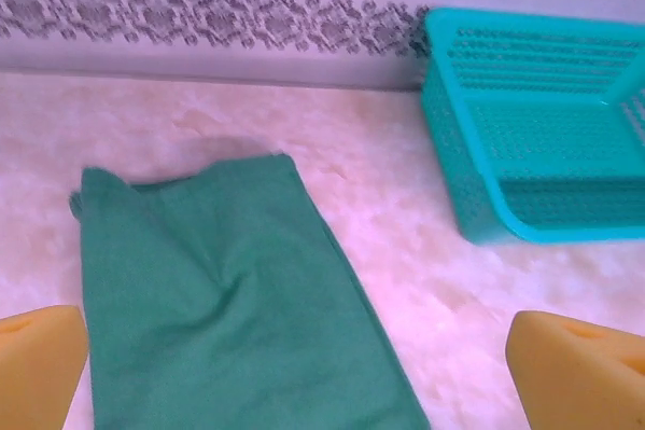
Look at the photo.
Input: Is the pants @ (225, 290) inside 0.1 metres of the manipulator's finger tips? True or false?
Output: false
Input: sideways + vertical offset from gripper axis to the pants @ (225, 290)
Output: left 0.057 metres; down 0.163 metres
